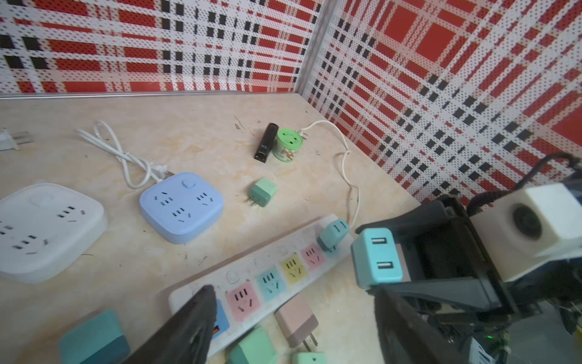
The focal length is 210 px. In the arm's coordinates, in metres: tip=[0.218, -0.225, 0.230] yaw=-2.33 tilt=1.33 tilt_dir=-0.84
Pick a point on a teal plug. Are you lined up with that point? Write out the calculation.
Teal plug: pixel (374, 254)
Going straight down, the gripper lands: below the image
Gap right in the image ≈ 0.077 m
Gap up in the image ≈ 0.048 m
Image right, in the arm's axes = (cos(yaw), sin(yaw)) = (cos(-2.33), sin(-2.33)) = (-0.688, -0.725)
Image up, in the arm's axes = (-sin(yaw), cos(yaw)) = (0.725, -0.688)
Move = gap right · image right + gap up · image up = 0.077 · (-0.688, -0.725) + 0.048 · (0.725, -0.688) = (-0.018, -0.089) m
Target = tip + move = (0.218, -0.225) + (-0.018, -0.089) = (0.200, -0.314) m
Length of the move = √((-0.018)² + (-0.089)²) = 0.091 m
Lined up (within 0.02 m)? 0.091 ≥ 0.02, so no
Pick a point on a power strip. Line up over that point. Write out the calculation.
Power strip: pixel (255, 283)
Going straight down, the gripper lands: below the image
Gap right in the image ≈ 0.012 m
Gap up in the image ≈ 0.086 m
Image right, in the arm's axes = (cos(yaw), sin(yaw)) = (cos(-2.33), sin(-2.33)) = (-0.688, -0.725)
Image up, in the arm's axes = (-sin(yaw), cos(yaw)) = (0.725, -0.688)
Move = gap right · image right + gap up · image up = 0.012 · (-0.688, -0.725) + 0.086 · (0.725, -0.688) = (0.054, -0.068) m
Target = tip + move = (0.218, -0.225) + (0.054, -0.068) = (0.272, -0.293) m
Length of the move = √(0.054² + (-0.068)²) = 0.087 m
Lined up before the move (within 0.02 m)? 0.087 ≥ 0.02, so no
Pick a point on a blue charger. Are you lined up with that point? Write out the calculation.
Blue charger: pixel (180, 205)
Going straight down, the gripper lands: below the image
Gap right in the image ≈ -0.118 m
Gap up in the image ≈ 0.175 m
Image right, in the arm's axes = (cos(yaw), sin(yaw)) = (cos(-2.33), sin(-2.33)) = (-0.688, -0.725)
Image up, in the arm's axes = (-sin(yaw), cos(yaw)) = (0.725, -0.688)
Move = gap right · image right + gap up · image up = -0.118 · (-0.688, -0.725) + 0.175 · (0.725, -0.688) = (0.208, -0.035) m
Target = tip + move = (0.218, -0.225) + (0.208, -0.035) = (0.426, -0.260) m
Length of the move = √(0.208² + (-0.035)²) = 0.211 m
Lined up (within 0.02 m)? 0.211 ≥ 0.02, so no
